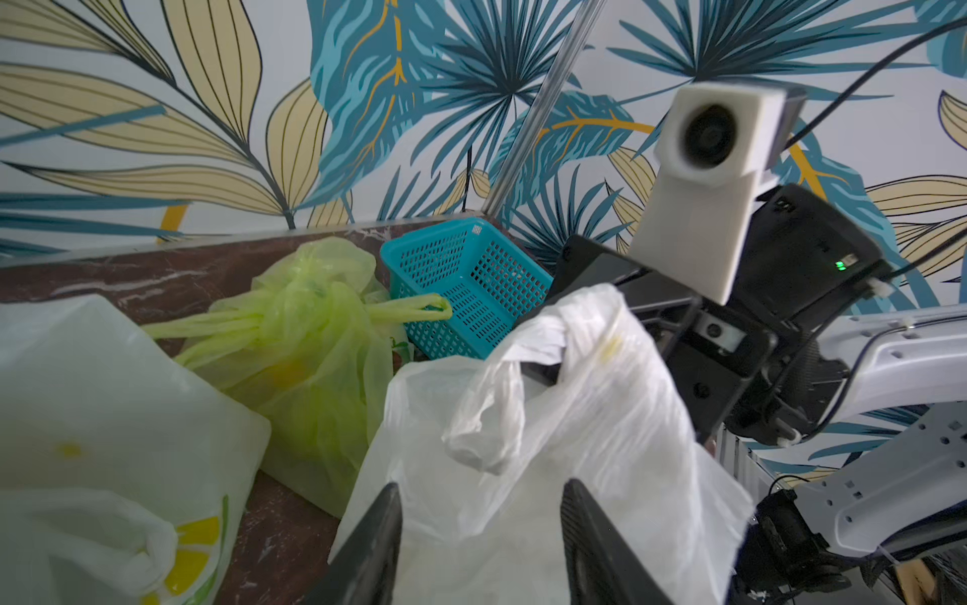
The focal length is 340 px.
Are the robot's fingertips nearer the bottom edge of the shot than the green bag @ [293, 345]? yes
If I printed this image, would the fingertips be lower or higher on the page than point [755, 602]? higher
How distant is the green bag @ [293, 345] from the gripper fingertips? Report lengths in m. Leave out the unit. 0.240
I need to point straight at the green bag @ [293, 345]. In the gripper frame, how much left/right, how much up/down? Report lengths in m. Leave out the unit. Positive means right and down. -0.155, 0.068
